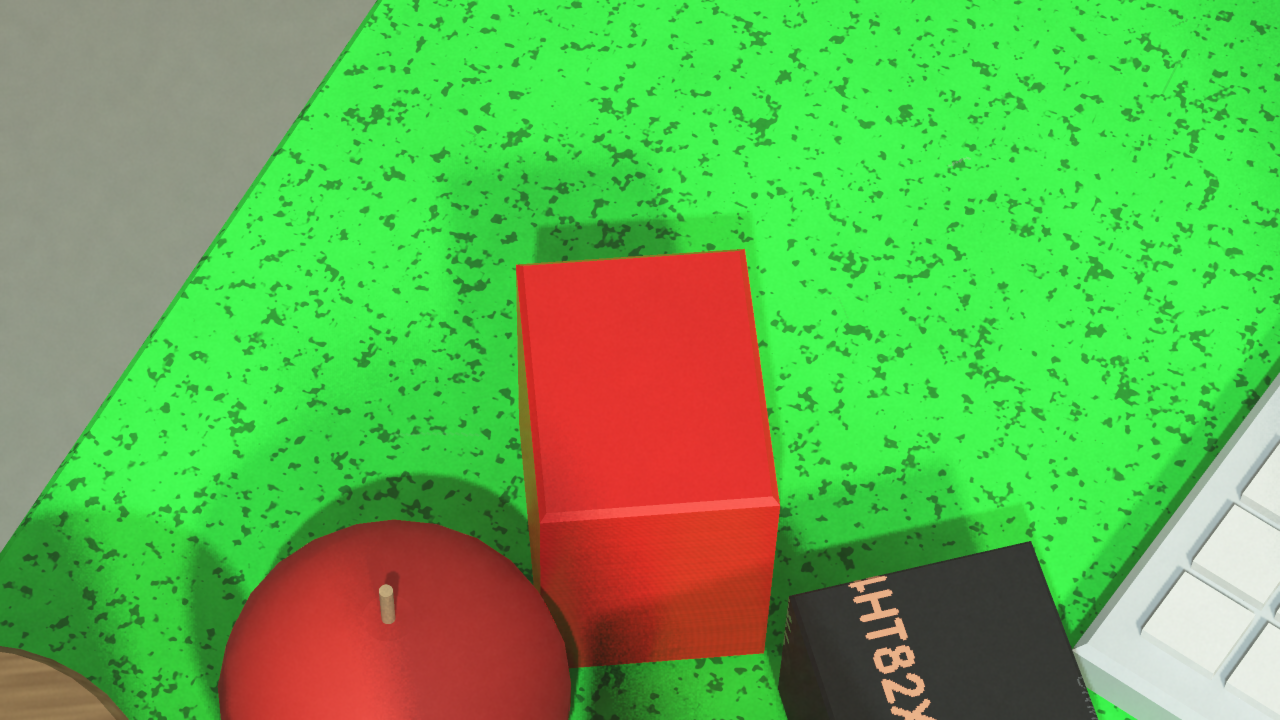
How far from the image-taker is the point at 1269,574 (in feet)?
2.162

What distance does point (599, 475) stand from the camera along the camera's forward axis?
617 millimetres

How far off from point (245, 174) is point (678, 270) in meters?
1.181

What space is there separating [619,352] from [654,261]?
22 millimetres

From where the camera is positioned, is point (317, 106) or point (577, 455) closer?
point (577, 455)

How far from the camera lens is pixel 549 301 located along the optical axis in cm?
63.7

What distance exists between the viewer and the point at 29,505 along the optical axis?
1687 mm

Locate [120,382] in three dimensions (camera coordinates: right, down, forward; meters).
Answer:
(-0.108, 0.005, 0.698)

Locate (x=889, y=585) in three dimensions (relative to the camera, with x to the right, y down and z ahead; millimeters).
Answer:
(47, 42, 630)

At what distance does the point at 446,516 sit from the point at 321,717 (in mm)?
93

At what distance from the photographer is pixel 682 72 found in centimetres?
74.4

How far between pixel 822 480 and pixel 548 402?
3.34 inches

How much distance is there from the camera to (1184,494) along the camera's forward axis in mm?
688

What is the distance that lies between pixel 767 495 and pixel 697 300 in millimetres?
44

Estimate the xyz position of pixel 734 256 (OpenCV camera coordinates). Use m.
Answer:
(0.018, -0.020, 0.644)

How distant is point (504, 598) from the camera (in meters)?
0.611

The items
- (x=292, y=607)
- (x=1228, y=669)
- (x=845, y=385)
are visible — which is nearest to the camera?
(x=292, y=607)

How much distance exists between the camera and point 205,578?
673 millimetres

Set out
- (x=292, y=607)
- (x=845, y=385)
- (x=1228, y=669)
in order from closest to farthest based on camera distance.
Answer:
(x=292, y=607), (x=1228, y=669), (x=845, y=385)

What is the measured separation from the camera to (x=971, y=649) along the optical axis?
62.3 centimetres

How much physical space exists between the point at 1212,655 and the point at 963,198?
12.7 centimetres
